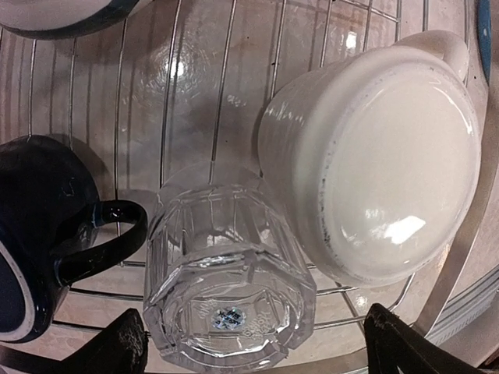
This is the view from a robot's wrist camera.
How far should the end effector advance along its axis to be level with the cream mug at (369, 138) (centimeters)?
1.8 cm.

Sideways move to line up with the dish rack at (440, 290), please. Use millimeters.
Right by 114 mm.

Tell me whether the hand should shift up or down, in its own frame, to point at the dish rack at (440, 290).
Down.

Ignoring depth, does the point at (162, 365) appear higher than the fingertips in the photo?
No.

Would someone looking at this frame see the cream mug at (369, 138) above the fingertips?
Yes.

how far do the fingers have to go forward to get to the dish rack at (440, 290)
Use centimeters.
2.7 cm.

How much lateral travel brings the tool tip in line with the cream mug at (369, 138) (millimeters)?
Right by 37 mm.

